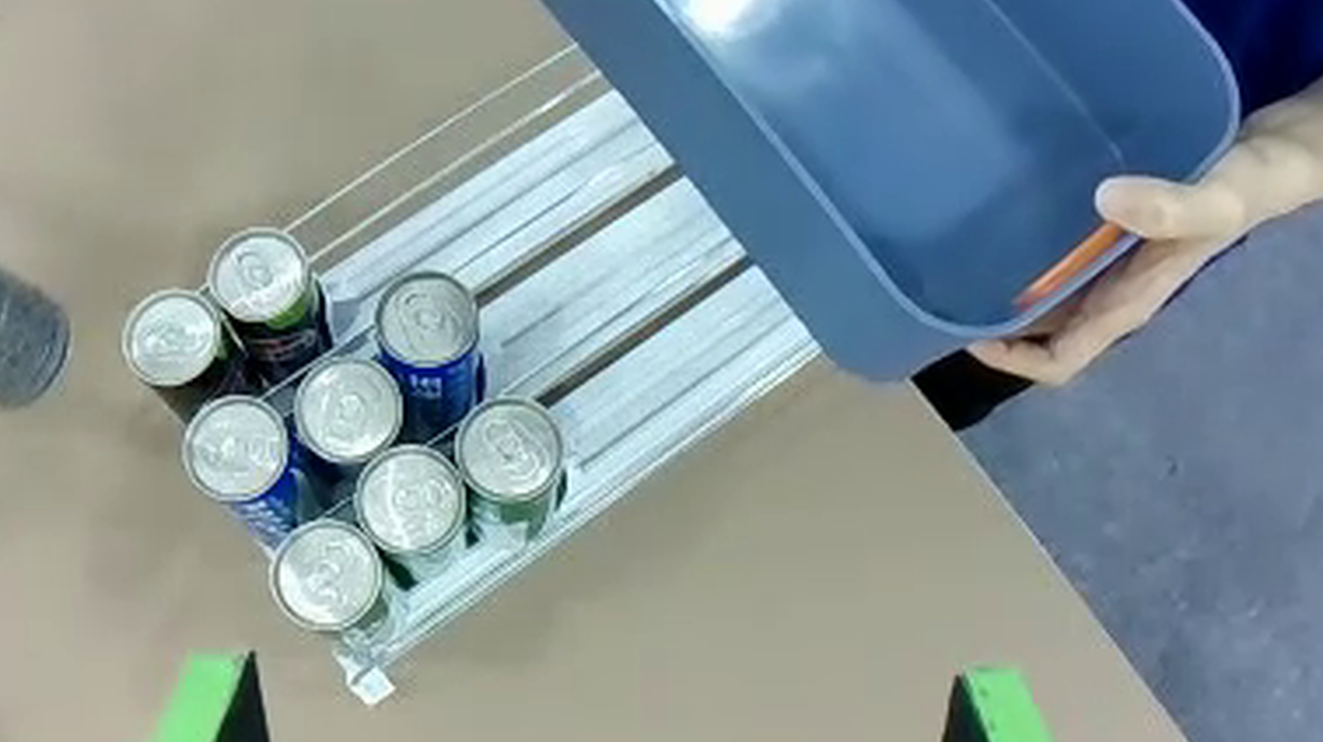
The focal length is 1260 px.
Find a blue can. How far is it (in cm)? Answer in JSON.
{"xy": [425, 320], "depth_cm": 61.4}
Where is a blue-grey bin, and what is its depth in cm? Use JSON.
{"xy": [869, 15], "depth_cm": 56.5}
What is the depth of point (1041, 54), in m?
0.549
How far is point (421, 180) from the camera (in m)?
0.792
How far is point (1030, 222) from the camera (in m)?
0.534
